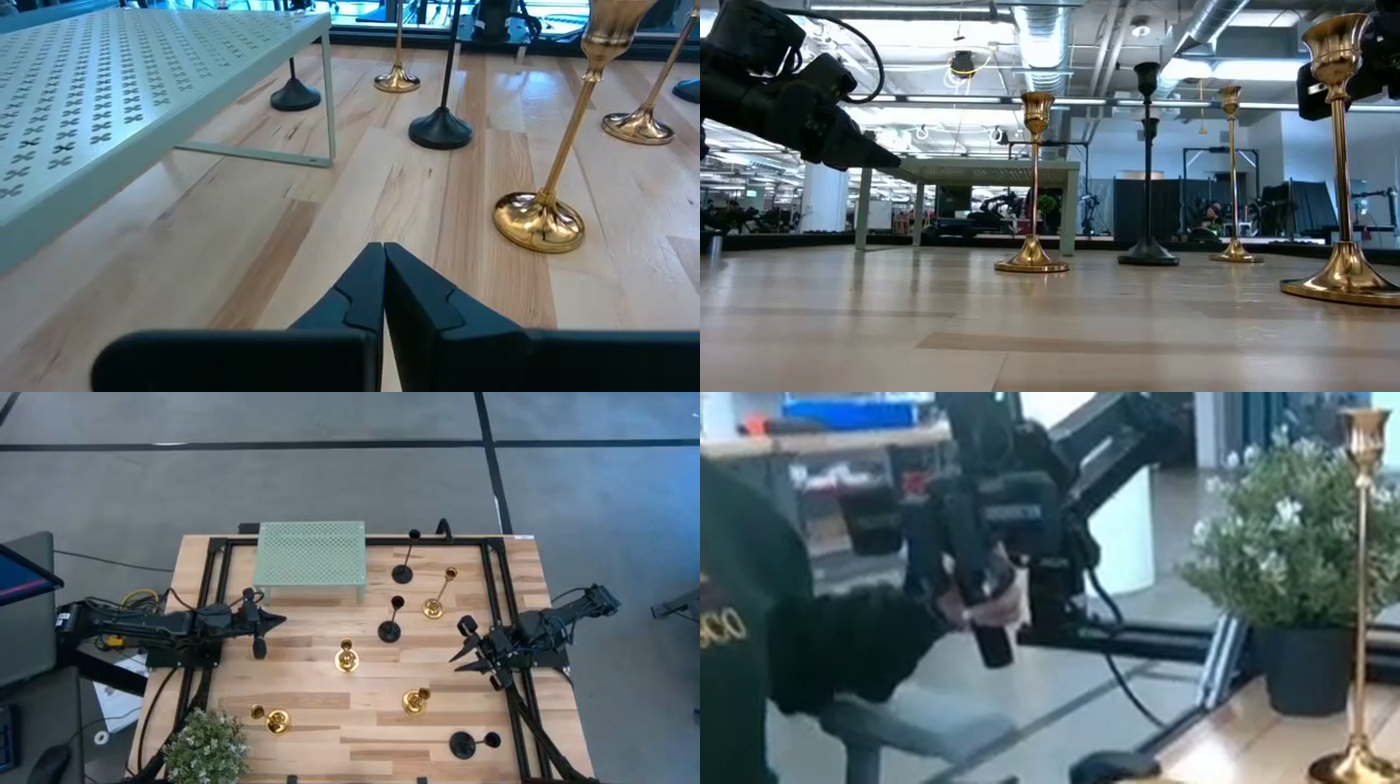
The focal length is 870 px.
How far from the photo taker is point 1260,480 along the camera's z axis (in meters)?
0.630

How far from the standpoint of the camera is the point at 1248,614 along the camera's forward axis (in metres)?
0.647

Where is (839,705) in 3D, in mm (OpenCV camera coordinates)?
(-160, 94, 717)

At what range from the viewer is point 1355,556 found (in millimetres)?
605

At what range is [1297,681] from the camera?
2.167 ft

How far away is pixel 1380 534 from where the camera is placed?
60.4 cm

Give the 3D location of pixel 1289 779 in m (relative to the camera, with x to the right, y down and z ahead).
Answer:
(0.159, 0.128, 0.556)

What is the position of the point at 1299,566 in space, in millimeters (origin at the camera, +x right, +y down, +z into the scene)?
(177, -16, 605)

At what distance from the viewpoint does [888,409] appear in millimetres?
3282

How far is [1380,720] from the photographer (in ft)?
2.115

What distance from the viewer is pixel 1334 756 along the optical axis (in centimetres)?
57.7

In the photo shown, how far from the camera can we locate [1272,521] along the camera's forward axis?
61.3 cm
